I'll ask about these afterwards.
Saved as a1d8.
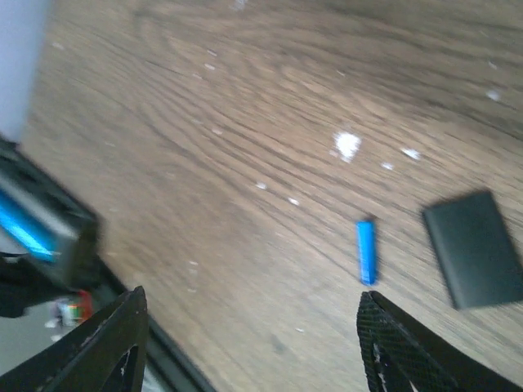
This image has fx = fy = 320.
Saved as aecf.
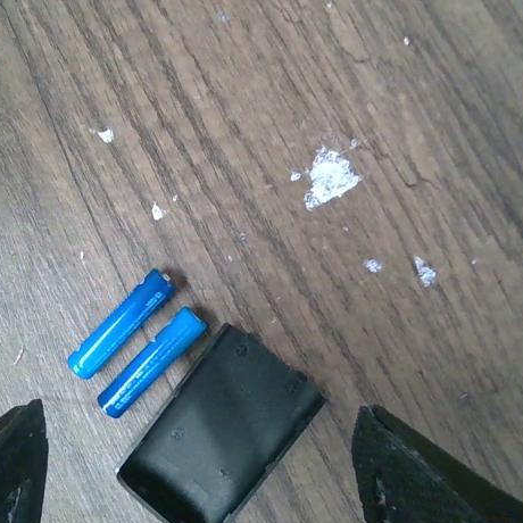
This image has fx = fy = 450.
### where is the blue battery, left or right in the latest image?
left

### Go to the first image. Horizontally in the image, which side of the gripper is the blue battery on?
right

